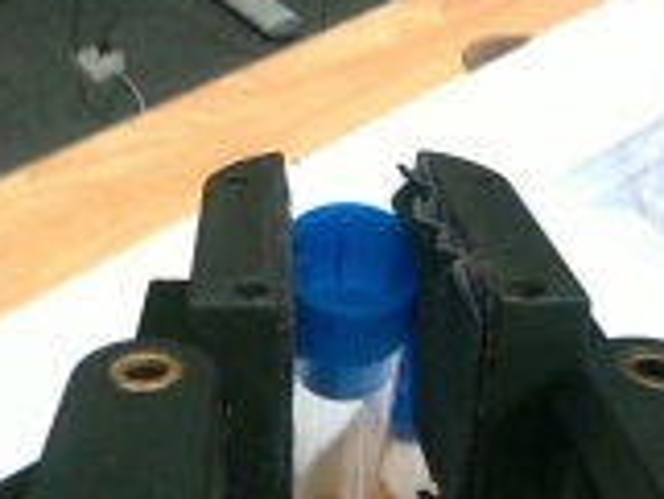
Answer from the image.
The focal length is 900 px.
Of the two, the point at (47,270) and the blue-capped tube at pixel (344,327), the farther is the point at (47,270).
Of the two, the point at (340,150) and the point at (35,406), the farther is the point at (340,150).
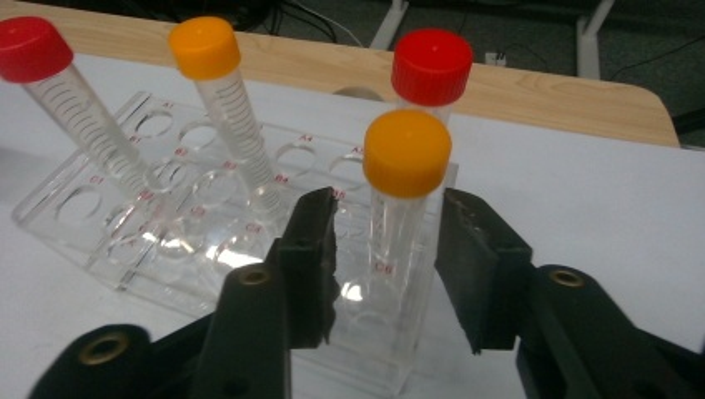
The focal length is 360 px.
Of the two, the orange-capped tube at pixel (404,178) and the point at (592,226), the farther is the point at (592,226).
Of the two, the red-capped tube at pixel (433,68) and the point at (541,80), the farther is the point at (541,80).
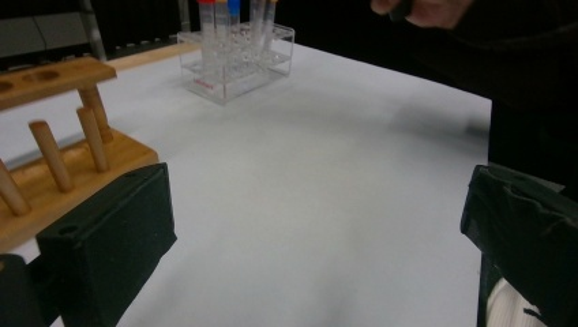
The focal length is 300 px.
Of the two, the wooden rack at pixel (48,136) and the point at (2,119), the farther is the point at (2,119).
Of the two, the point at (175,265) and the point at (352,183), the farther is the point at (352,183).
